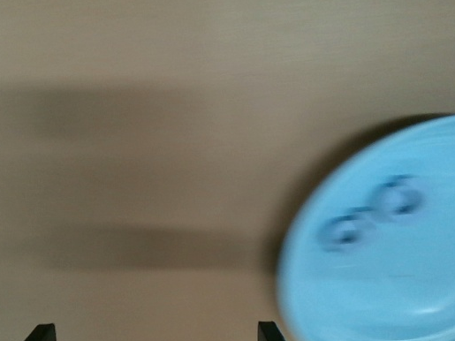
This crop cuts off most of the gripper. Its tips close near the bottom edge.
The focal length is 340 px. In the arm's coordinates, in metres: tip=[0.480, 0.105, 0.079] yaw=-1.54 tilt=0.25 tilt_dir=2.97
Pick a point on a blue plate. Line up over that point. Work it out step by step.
Blue plate: at (390, 300)
Where the gripper would land: (169, 247)
Gap right in the picture ≈ 0.159 m
Gap up in the picture ≈ -0.039 m
Picture right, in the arm's axes = (cos(yaw), sin(yaw)) = (cos(-1.54), sin(-1.54)) = (0.031, -1.000)
Picture up, in the arm's axes = (-sin(yaw), cos(yaw)) = (1.000, 0.031)
Move = gap right × picture right + gap up × picture up = 0.159 × (0.031, -1.000) + (-0.039) × (1.000, 0.031) = (-0.034, -0.160) m
New position = tip + move = (0.480, 0.105) + (-0.034, -0.160) = (0.446, -0.055) m
Distance to move = √((-0.034)² + (-0.160)²) = 0.164 m
Lined up before moving (within 0.02 m)? 0.164 ≥ 0.02, so no
